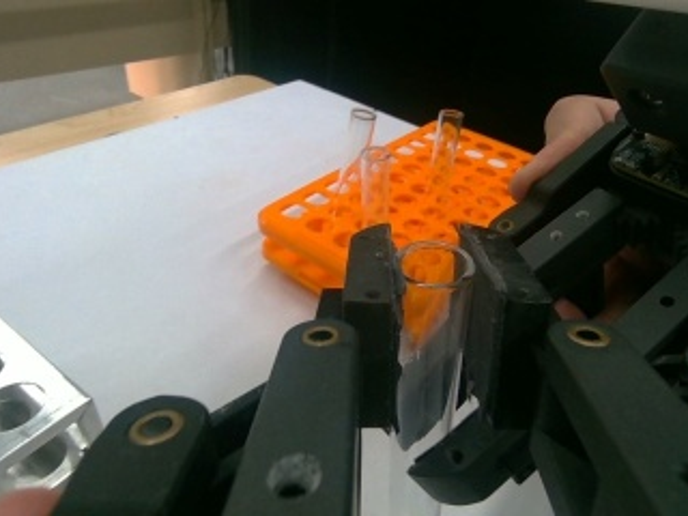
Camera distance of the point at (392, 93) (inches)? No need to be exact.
50 in
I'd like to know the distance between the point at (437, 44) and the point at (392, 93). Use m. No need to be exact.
0.19 m
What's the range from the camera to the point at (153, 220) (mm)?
366 mm
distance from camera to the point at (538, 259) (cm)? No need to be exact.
13 cm
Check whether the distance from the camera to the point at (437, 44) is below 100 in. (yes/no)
yes
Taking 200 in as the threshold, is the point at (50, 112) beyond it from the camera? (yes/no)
no
